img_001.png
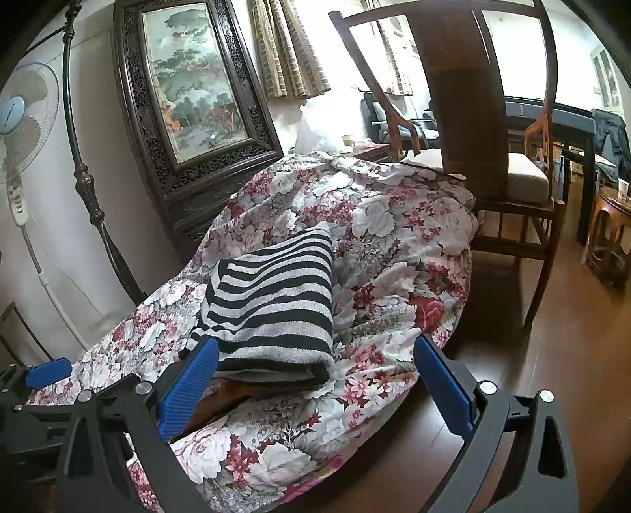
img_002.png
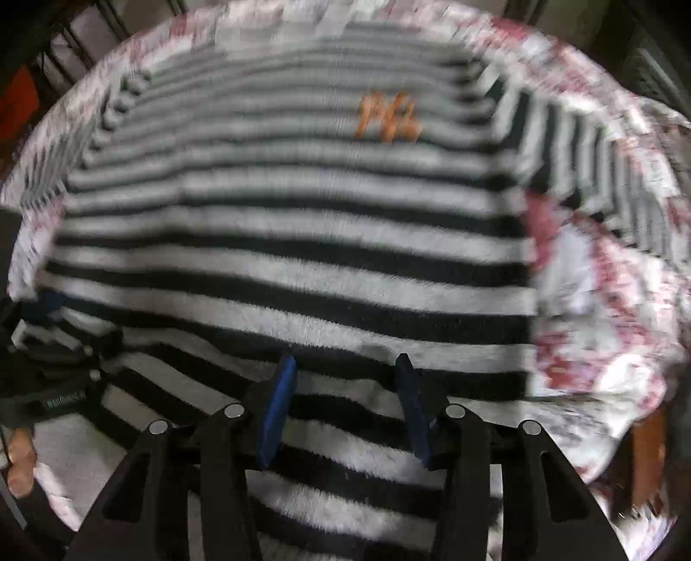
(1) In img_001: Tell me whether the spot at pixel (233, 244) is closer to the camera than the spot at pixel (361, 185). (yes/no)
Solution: No
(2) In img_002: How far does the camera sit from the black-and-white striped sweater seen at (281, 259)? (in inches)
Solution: Looks like 5.6 in.
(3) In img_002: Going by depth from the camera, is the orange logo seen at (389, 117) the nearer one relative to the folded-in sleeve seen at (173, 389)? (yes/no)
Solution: No
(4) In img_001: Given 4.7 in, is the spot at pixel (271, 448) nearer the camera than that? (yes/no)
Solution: No
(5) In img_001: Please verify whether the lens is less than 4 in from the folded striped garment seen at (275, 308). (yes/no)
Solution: No
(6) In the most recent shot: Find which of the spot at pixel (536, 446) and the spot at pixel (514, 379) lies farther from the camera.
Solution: It would be the spot at pixel (514, 379).
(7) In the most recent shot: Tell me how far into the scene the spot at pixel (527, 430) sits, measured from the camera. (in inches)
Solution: The depth is 2.4 in.
